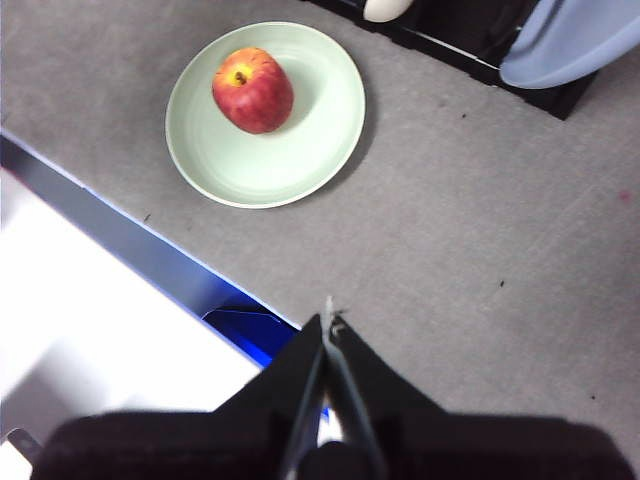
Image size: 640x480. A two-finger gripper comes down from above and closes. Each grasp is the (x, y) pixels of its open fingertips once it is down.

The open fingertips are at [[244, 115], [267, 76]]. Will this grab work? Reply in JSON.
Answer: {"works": false, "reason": "too_narrow"}

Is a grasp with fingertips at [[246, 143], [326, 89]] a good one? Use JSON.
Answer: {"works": false, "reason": "slips"}

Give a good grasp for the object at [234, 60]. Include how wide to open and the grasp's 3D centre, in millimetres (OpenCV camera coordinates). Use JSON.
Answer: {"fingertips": [[212, 116], [296, 73]], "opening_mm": 90, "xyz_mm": [-70, -137, 431]}

